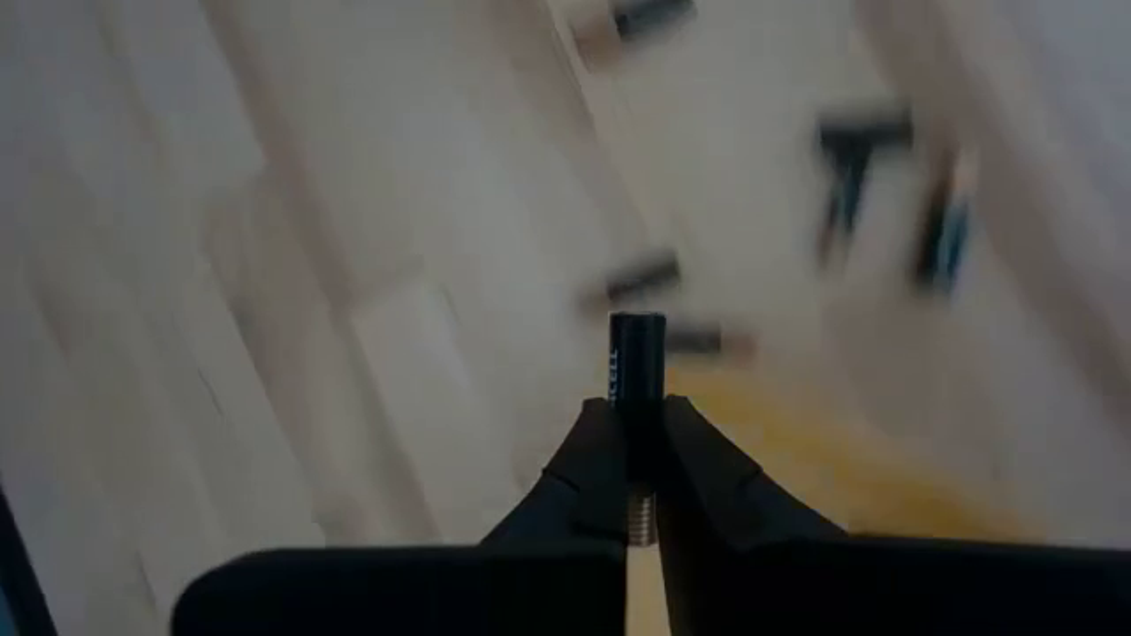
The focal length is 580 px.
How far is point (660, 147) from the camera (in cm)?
23.5
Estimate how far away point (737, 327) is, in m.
0.229
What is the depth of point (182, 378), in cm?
26.9
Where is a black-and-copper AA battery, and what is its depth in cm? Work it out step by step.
Location: (638, 329)
Edges: (631, 543), (638, 313)
Size in pixels = √((638 - 631)² + (543 - 313)²) = 230 px
Real size ≈ 3.8 cm
Distance = focal length · real size / size in pixels = 580 · 3.8 / 230 = 9.6 cm
